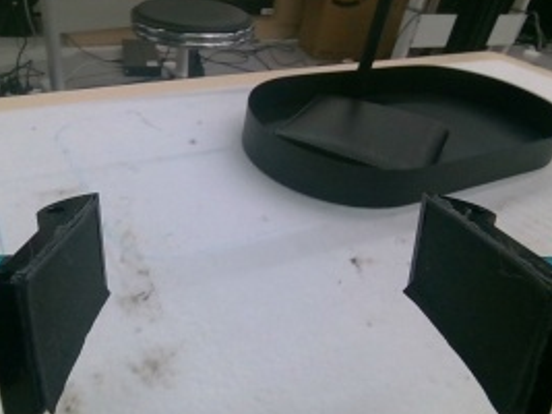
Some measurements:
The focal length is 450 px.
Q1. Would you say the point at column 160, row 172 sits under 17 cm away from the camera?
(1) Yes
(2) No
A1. 2

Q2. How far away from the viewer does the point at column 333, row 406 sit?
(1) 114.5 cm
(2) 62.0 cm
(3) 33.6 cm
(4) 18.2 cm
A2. 4

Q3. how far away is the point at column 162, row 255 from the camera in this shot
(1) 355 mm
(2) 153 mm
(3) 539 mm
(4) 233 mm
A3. 4

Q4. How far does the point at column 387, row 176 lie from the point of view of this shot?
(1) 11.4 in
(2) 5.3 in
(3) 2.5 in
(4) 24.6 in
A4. 1

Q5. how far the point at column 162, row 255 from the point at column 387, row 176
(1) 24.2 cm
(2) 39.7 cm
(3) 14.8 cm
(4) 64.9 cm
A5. 3

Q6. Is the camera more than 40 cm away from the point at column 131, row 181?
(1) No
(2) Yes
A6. 1

